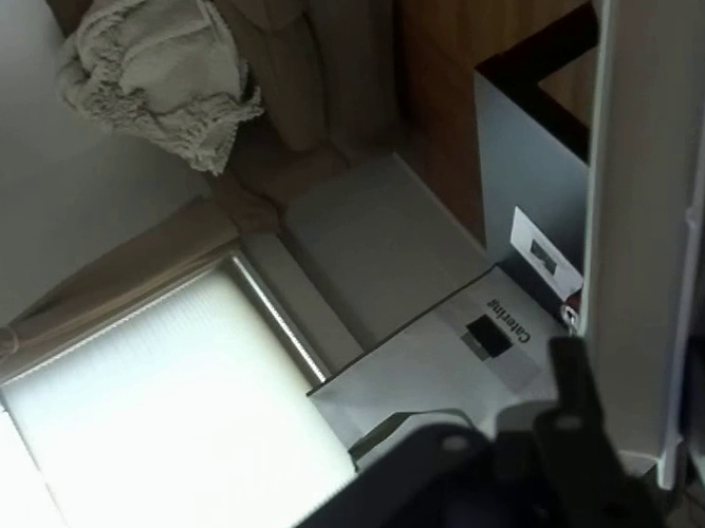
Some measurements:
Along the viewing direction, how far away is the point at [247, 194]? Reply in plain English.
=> From the viewpoint of this photo, the point at [247, 194] is 2.45 m away.
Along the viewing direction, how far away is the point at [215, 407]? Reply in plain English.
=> From the viewpoint of this photo, the point at [215, 407] is 2.33 m away.
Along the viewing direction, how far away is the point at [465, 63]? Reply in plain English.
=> From the viewpoint of this photo, the point at [465, 63] is 1.96 m away.
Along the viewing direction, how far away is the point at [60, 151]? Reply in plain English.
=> From the viewpoint of this photo, the point at [60, 151] is 2.48 m away.
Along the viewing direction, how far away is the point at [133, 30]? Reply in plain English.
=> From the viewpoint of this photo, the point at [133, 30] is 2.21 m away.
